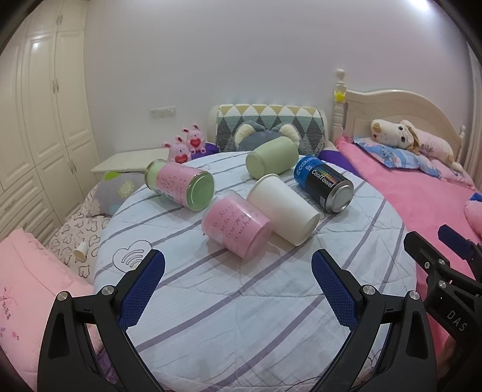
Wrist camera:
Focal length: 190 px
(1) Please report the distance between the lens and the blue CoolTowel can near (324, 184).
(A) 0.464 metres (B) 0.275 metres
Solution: B
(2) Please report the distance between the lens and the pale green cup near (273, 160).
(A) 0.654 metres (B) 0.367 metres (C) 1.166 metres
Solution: B
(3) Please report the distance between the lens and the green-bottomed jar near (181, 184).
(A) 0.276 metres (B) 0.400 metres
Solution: A
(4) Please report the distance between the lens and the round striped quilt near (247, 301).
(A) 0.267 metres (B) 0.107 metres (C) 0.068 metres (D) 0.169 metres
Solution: D
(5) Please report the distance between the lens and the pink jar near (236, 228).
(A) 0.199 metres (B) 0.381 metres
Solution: A
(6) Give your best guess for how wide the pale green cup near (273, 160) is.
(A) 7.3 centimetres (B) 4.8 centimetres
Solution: A
